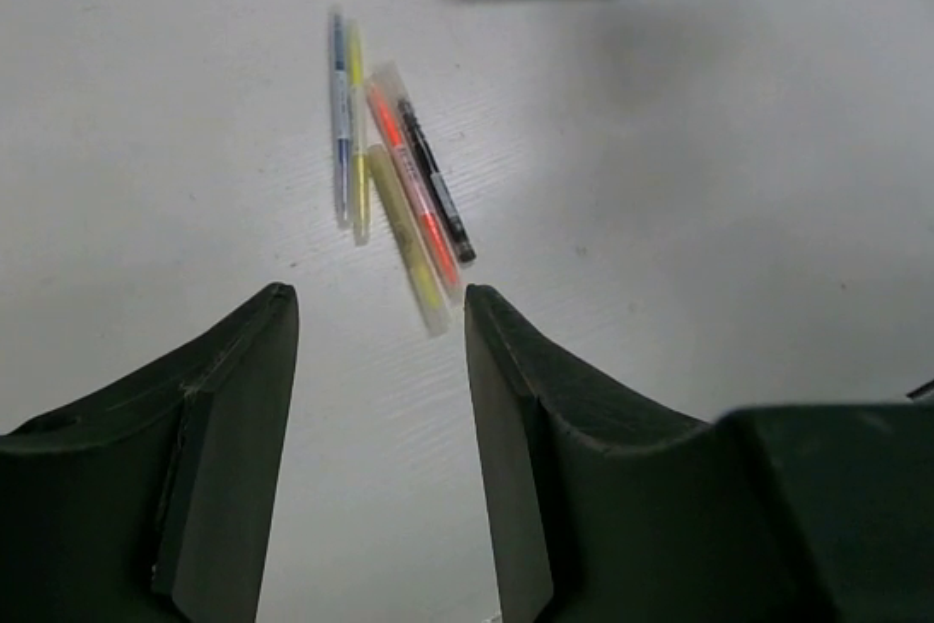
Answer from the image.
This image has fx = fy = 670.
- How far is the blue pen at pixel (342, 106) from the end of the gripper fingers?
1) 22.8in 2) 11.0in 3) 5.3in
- 2) 11.0in
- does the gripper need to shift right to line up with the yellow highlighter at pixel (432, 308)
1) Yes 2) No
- 1) Yes
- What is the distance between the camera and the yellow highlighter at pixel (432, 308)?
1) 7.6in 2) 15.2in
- 2) 15.2in
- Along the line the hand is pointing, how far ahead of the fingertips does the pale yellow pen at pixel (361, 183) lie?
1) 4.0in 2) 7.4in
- 2) 7.4in
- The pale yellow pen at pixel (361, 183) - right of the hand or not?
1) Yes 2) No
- 2) No
